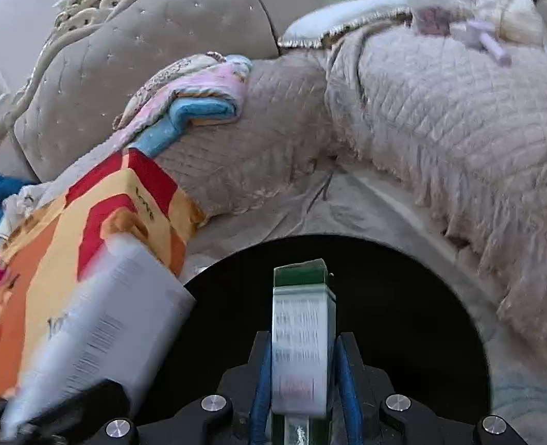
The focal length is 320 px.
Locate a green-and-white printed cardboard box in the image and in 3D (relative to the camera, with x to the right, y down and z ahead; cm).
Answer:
(303, 350), at (1.0, 4.3, 10.2)

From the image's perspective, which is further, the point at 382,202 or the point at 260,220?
the point at 260,220

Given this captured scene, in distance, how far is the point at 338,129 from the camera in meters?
1.03

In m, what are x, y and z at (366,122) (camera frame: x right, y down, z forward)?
(0.270, -0.304, 0.889)

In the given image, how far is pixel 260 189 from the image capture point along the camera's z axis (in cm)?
112.7

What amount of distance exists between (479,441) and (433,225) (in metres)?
0.81

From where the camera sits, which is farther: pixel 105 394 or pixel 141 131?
pixel 141 131

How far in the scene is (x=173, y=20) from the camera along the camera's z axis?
1238 mm

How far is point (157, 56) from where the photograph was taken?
50.96 inches

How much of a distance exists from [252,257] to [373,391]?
0.14 m

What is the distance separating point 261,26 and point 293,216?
1.06 m

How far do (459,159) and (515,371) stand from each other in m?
0.42

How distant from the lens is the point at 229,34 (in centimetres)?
135.7

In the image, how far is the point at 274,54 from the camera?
1.49 m

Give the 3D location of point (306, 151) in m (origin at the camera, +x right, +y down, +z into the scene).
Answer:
(0.112, -0.253, 1.105)

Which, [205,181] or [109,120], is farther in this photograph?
[109,120]

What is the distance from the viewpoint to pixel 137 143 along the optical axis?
0.94 m

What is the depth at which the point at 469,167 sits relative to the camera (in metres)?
0.50
